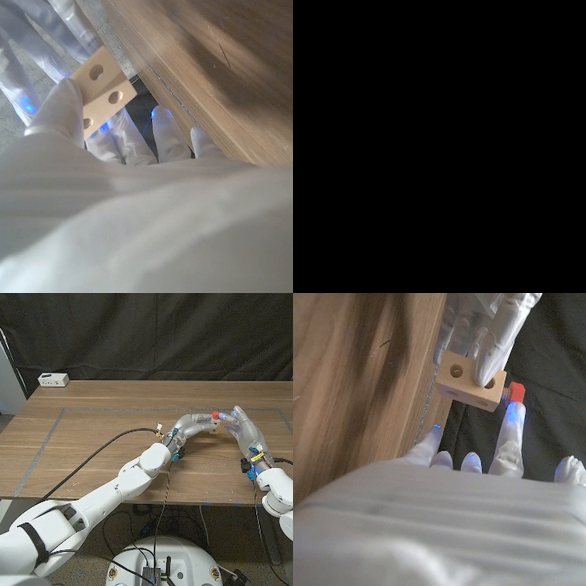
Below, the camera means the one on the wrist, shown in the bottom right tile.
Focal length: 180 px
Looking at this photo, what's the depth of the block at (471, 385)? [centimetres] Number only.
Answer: 14.2
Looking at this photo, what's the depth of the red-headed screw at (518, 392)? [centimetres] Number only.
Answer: 14.2
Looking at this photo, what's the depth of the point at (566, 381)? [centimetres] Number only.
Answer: 59.8
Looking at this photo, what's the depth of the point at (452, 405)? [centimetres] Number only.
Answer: 66.2
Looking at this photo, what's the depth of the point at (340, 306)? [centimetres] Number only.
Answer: 16.7
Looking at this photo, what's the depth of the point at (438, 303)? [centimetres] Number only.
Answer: 32.6
